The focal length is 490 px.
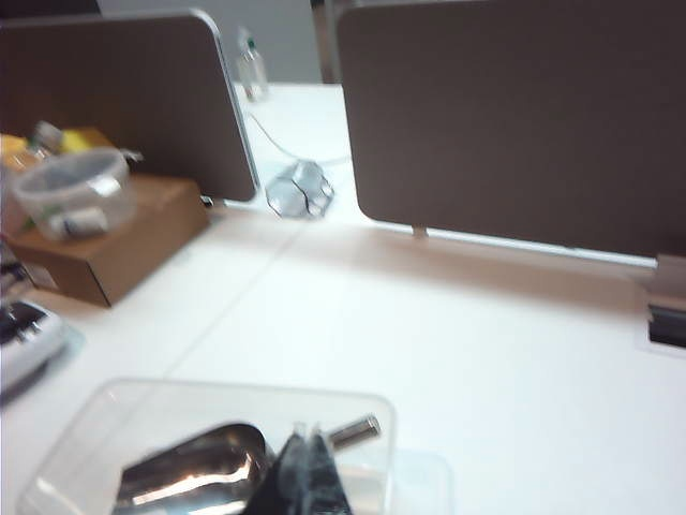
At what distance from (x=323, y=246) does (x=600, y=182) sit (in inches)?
15.97

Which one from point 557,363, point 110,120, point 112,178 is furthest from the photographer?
point 110,120

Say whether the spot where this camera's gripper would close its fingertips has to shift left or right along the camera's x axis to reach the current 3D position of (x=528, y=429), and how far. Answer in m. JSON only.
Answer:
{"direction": "right", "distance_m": 0.187}

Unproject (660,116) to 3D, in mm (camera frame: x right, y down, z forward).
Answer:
(330, -148, 518)

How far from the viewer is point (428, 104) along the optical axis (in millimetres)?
618

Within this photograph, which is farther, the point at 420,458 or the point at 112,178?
the point at 112,178

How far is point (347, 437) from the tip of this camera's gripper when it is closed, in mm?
334

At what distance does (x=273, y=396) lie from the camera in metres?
0.554

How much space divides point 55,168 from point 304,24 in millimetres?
1804

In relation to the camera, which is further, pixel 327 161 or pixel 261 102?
pixel 261 102

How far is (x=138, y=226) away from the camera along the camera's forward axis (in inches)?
29.10

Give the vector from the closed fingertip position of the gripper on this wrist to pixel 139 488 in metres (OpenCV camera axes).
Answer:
(-0.165, 0.156, 0.311)

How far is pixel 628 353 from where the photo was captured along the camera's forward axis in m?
0.547

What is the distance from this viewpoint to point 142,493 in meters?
0.404

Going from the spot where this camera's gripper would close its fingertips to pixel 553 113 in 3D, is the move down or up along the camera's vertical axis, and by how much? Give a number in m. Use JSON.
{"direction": "up", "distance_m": 0.201}

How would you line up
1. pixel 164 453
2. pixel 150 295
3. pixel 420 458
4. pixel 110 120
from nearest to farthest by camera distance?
pixel 164 453 < pixel 420 458 < pixel 150 295 < pixel 110 120

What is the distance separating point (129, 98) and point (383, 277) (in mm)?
542

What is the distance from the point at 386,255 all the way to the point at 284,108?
0.787 meters

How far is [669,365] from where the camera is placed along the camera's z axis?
529mm

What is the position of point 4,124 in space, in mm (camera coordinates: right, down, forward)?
(-725, -276, 1027)

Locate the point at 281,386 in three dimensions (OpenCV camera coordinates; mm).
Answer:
(-78, 150, 558)

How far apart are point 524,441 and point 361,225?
0.447 metres

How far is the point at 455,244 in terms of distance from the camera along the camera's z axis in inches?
29.70

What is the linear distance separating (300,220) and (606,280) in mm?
488

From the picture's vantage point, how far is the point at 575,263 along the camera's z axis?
2.240 feet

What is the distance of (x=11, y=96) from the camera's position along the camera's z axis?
0.965 m

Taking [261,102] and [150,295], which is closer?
[150,295]
